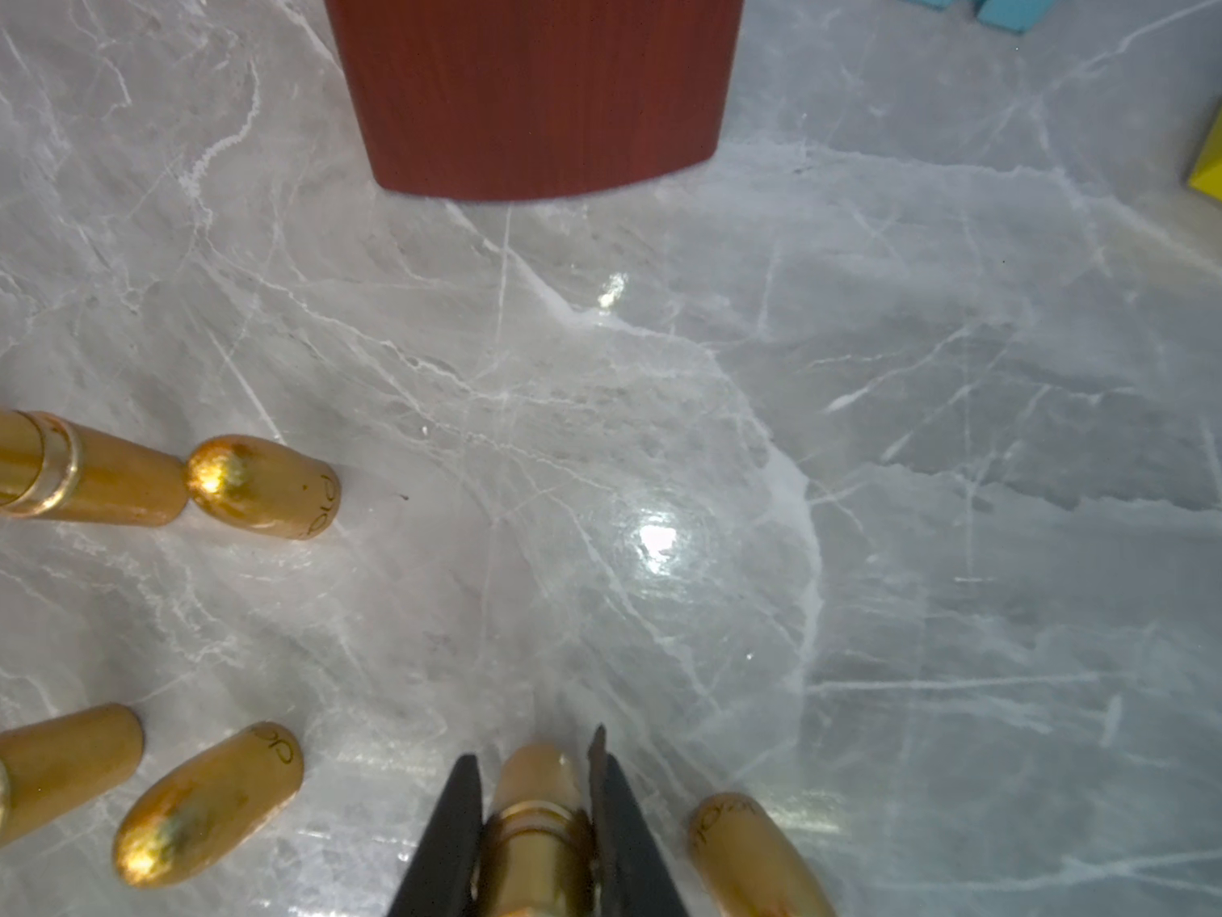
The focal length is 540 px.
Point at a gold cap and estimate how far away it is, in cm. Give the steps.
Location: (228, 789)
Edge pixels: (177, 767), (236, 845)
Span in the image = √((236 - 177)² + (845 - 767)²) = 98 px
Real span ≈ 1.8 cm
Distance = focal length · real span / span in the image = 540 · 1.8 / 98 = 9.9 cm
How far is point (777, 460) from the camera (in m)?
0.134
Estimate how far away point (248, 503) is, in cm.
10.8
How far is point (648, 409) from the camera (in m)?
0.138
